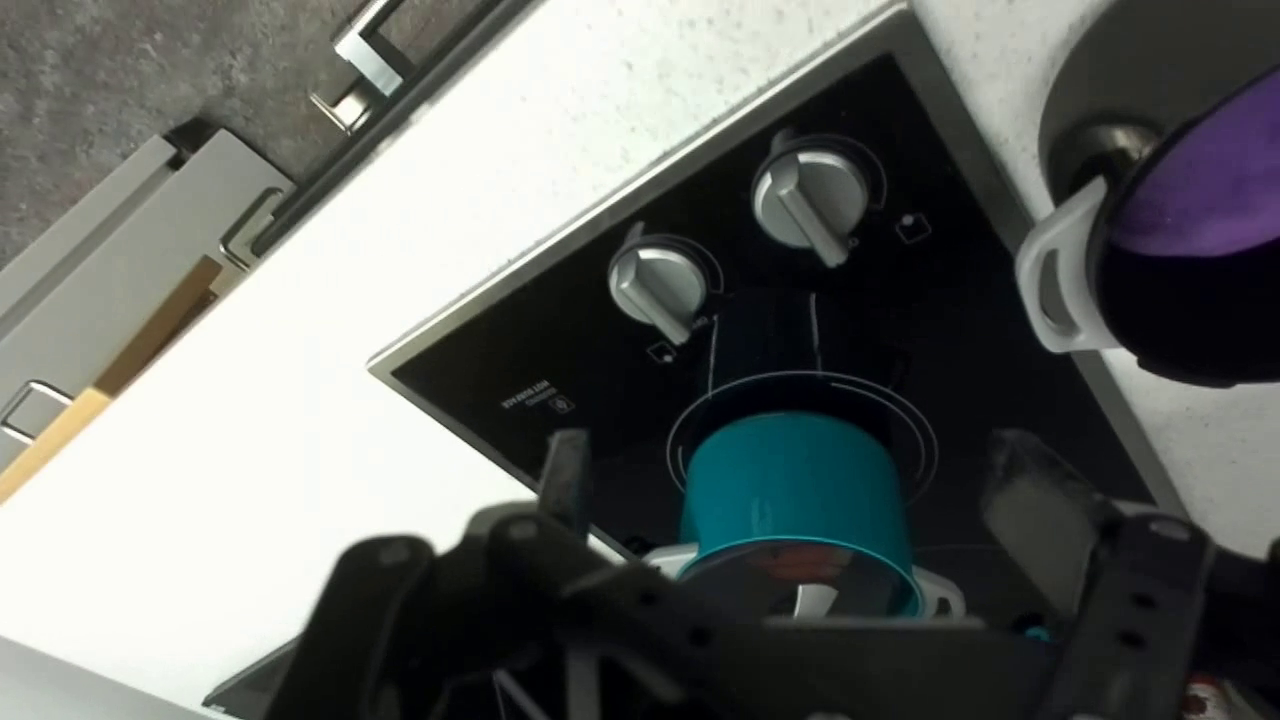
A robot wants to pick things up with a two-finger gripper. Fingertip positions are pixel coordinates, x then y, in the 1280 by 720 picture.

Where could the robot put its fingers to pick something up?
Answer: [[617, 212], [698, 342]]

